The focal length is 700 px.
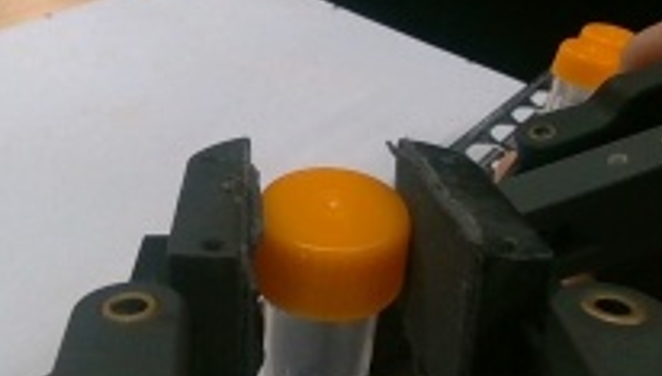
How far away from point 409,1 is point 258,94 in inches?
34.43

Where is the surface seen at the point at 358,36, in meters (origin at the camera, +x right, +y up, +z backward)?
(0.020, 0.118, -0.549)

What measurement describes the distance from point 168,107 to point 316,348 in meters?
0.348

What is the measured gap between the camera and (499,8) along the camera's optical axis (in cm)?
116.2

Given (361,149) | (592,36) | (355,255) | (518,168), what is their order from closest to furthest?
(355,255) < (518,168) < (592,36) < (361,149)

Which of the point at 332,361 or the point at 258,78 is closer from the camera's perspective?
the point at 332,361

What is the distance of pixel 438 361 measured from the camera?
8.5 centimetres

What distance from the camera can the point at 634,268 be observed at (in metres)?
0.141

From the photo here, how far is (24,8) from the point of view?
0.537m

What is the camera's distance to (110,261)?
310 mm

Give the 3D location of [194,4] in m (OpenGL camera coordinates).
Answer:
(-0.110, 0.146, -0.549)

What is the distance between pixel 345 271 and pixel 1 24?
1.668 feet

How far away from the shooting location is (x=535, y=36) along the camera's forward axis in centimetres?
114.8

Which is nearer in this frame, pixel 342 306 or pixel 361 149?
pixel 342 306

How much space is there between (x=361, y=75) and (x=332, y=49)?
0.042 metres

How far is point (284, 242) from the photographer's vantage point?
0.088 m

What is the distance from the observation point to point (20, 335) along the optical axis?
0.882ft
